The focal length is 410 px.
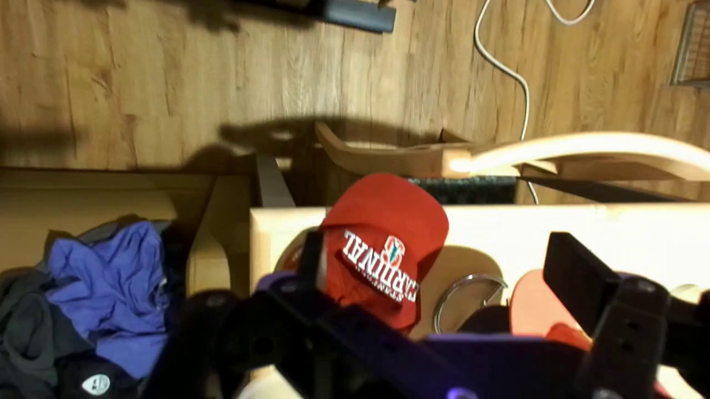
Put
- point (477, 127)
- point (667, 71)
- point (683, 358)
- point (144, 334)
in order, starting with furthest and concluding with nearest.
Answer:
point (667, 71), point (477, 127), point (144, 334), point (683, 358)

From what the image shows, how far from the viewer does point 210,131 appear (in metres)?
1.196

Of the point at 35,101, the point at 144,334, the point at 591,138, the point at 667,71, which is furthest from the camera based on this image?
the point at 667,71

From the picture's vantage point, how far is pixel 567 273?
0.144 metres

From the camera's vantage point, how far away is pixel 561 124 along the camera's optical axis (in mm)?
1541

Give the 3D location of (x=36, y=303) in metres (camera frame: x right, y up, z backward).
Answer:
(-0.514, -0.166, -0.652)

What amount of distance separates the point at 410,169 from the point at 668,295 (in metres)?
0.421

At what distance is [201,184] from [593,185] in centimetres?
87.1

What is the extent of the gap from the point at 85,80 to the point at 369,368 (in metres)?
1.287

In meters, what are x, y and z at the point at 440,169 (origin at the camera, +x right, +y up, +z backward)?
(0.091, 0.035, -0.455)

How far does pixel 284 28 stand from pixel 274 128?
29.2cm

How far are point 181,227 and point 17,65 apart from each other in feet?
2.377

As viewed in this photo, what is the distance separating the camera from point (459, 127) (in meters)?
1.424

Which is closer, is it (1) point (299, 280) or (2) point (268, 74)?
(1) point (299, 280)

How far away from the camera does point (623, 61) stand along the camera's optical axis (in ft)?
5.096

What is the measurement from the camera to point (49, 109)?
1.075 m

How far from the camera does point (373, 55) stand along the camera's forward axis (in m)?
1.283

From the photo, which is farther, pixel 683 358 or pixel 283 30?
pixel 283 30

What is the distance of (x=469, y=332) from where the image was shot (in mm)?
502

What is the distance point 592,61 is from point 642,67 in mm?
243

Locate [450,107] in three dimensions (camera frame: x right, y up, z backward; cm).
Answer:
(31.6, 32.0, -139.8)

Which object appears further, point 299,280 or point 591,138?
point 591,138

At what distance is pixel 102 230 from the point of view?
2.370 ft
